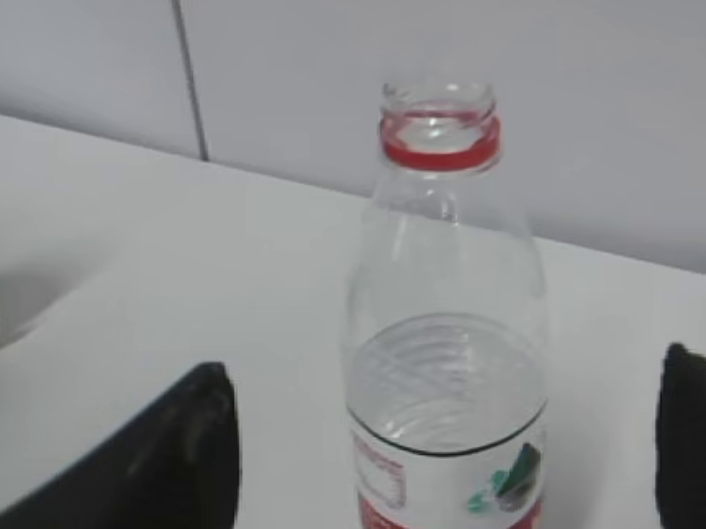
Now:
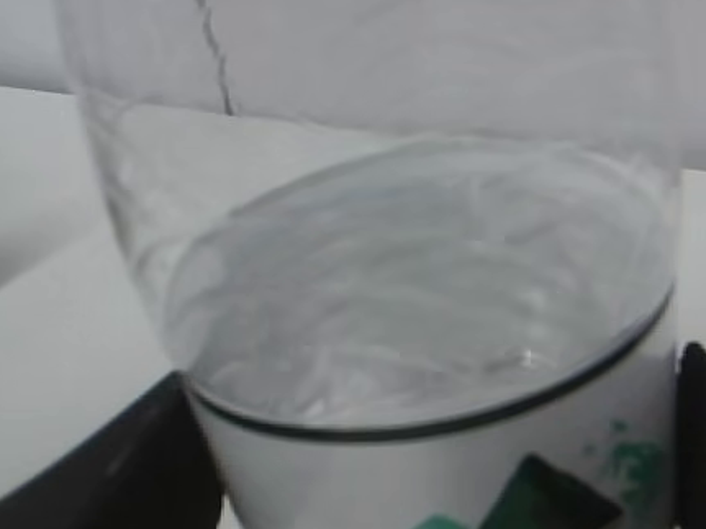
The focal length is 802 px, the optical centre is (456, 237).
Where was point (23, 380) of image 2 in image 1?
[128, 365]
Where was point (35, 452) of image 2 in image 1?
hidden
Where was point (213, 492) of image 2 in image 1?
on the gripper
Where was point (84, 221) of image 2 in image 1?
[129, 243]
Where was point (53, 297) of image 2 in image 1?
[126, 304]
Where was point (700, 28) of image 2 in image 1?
[583, 154]
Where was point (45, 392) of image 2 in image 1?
[148, 373]
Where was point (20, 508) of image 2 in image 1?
on the gripper
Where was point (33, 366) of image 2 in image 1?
[132, 355]
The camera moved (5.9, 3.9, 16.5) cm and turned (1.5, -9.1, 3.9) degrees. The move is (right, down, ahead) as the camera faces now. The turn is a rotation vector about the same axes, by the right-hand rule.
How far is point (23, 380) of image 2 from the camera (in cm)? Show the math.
Match in image 1: (128, 365)
Lens distortion: small
With the camera's turn undone = (128, 365) rotated by (-1.5, 9.1, -3.9) degrees = (277, 397)
Parallax in x = 277 − 23 = 254 px
Pixels from centre = 277 − 456 = -179 px
Depth = (focal length × move right − pixels from centre × move ahead) / parallax = (802 × 5.9 − (-179) × 16.5) / 254 = (4731.8 − (-2953.5)) / 254 = 7685.3 / 254 = 30.3 cm
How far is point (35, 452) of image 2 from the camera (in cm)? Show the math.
Match in image 1: hidden, so can't triangulate
Depth ≈ 26.6 cm
